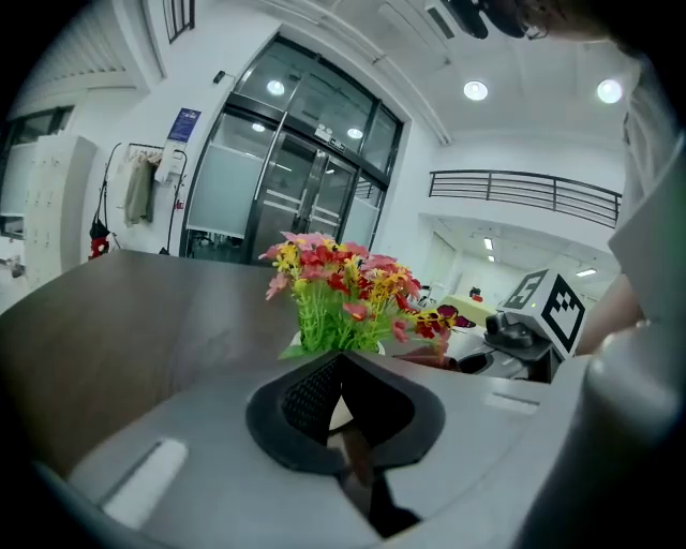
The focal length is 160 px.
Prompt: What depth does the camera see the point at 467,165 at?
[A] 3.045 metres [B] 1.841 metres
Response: A

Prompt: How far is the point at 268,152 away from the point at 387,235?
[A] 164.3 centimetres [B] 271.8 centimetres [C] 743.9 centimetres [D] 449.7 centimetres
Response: B

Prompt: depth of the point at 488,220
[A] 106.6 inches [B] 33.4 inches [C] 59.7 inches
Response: A

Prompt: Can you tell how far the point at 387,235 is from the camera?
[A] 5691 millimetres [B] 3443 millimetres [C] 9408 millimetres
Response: B

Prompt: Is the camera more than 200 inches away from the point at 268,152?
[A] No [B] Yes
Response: A

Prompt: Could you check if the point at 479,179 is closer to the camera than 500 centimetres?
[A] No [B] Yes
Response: B

